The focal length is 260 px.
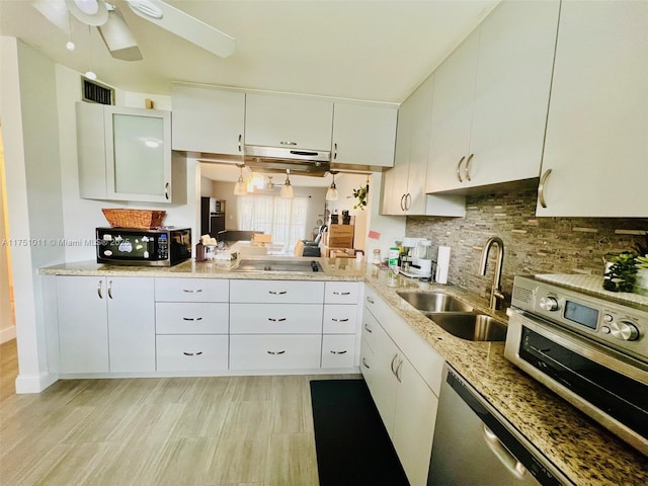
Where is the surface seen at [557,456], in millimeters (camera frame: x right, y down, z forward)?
(477, 436, 534)

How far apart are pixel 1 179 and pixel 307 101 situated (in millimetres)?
2940

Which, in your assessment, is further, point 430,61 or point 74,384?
point 74,384

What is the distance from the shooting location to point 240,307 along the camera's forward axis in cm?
200

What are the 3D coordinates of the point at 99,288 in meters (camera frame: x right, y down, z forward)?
(-1.61, 0.32, 1.87)

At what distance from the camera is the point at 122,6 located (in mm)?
1300

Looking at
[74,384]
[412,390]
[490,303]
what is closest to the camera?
[412,390]

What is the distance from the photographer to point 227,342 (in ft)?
6.61

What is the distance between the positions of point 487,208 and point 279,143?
1.58m

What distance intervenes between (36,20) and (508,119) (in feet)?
8.08

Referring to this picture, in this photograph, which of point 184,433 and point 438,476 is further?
point 184,433

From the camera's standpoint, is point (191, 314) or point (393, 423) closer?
point (393, 423)

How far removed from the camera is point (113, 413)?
1.67 m

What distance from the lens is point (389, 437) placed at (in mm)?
1546

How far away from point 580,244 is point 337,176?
18.5 ft

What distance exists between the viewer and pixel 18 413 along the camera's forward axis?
164 cm

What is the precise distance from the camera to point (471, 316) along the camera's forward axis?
137cm

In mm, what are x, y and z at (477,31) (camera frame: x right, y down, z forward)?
(752, -1035, 1280)

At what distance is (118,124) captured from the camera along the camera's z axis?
2.01 metres

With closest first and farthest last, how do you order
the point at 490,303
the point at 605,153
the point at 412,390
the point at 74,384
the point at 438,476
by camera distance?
the point at 605,153
the point at 438,476
the point at 412,390
the point at 490,303
the point at 74,384

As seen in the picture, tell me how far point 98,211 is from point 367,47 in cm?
239

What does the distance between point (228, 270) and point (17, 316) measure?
1407 mm

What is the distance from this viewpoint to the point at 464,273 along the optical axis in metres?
1.81
